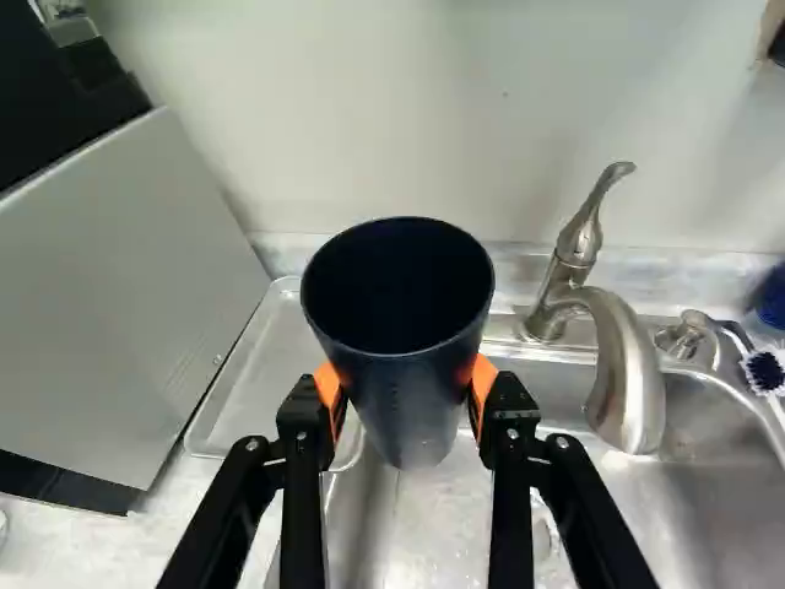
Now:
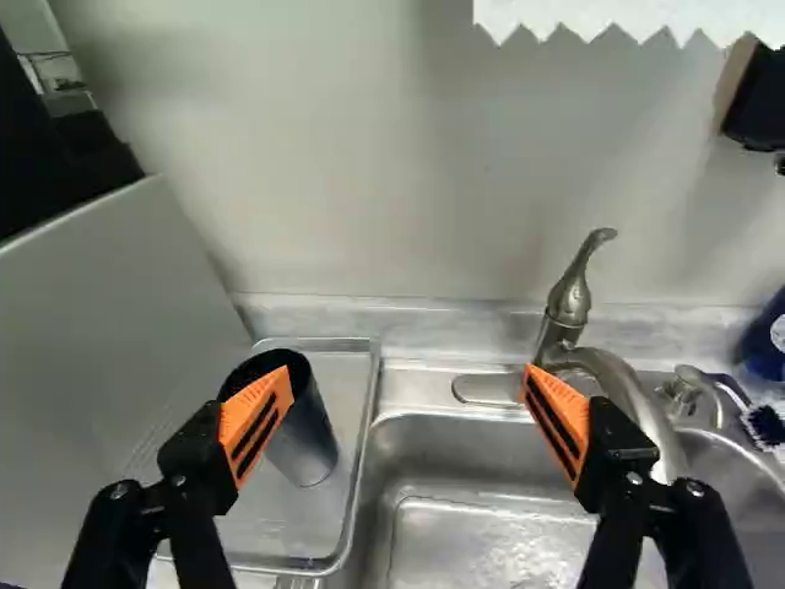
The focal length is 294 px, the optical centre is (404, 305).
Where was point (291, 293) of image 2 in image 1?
[304, 232]
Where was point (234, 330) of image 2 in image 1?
[252, 269]
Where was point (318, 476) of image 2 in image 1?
hidden
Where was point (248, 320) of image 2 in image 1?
[264, 259]
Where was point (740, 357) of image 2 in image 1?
[752, 305]
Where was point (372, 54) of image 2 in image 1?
out of view
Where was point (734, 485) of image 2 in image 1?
[722, 423]
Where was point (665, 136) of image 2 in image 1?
[705, 58]
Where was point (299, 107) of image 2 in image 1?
[303, 23]
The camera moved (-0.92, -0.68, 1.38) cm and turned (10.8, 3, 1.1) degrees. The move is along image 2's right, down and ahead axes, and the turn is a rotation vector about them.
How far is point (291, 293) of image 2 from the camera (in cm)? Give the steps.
Match in image 1: (304, 232)
Lens distortion: small
Without the rotation = (304, 232) rotated by (-10.8, -3, -1.1) degrees = (289, 290)
Shift in y = 290 - 293 = -3 px, too small to triangulate
Depth ~ 52.3 cm
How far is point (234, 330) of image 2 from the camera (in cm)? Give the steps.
Match in image 1: (252, 269)
Lens distortion: small
Without the rotation = (252, 269) rotated by (-10.8, -3, -1.1) degrees = (232, 328)
Shift in x = 232 - 234 = -2 px, too small to triangulate
Depth ~ 47.3 cm
